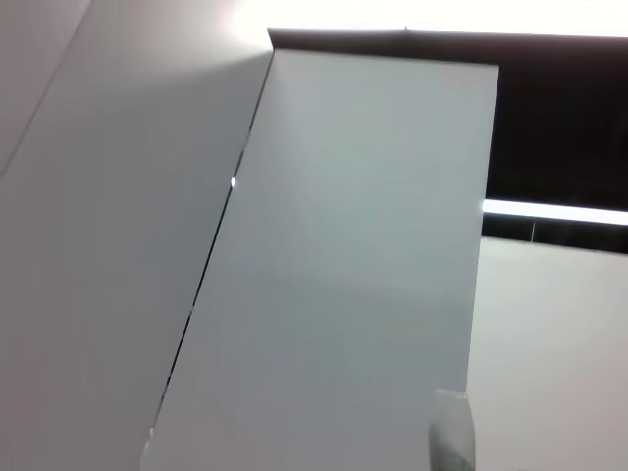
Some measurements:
range to the spot at pixel <246, 311> - 0.88 m
the spot at pixel <603, 140> or the spot at pixel <20, 203> in front - The spot at pixel <20, 203>
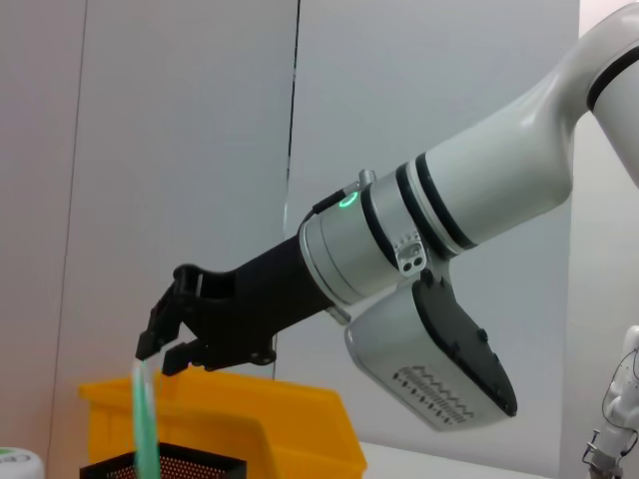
range to the spot at pixel <319, 22> - 0.94 m
the spot at pixel <65, 325> or the spot at pixel <130, 459> in front - The spot at pixel <130, 459>
